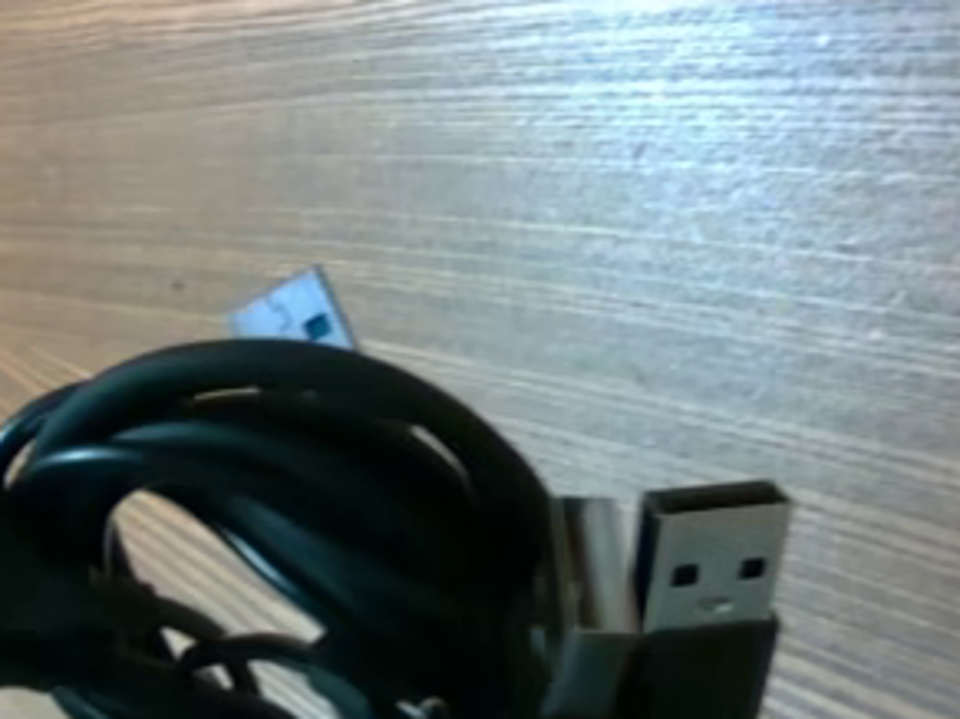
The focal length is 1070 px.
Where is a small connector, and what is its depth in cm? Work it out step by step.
Position in the image: (707, 555)
Endpoints: (636, 562), (784, 550)
Size in the image = sqrt((784 - 636)^2 + (562 - 550)^2) = 148 px
Real size: about 1.2 cm
Distance = focal length * real size / size in the image = 1070 * 1.2 / 148 = 8.7 cm
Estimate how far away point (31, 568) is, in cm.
11.5
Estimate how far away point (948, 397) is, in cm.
18.8
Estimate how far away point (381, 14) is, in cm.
27.9
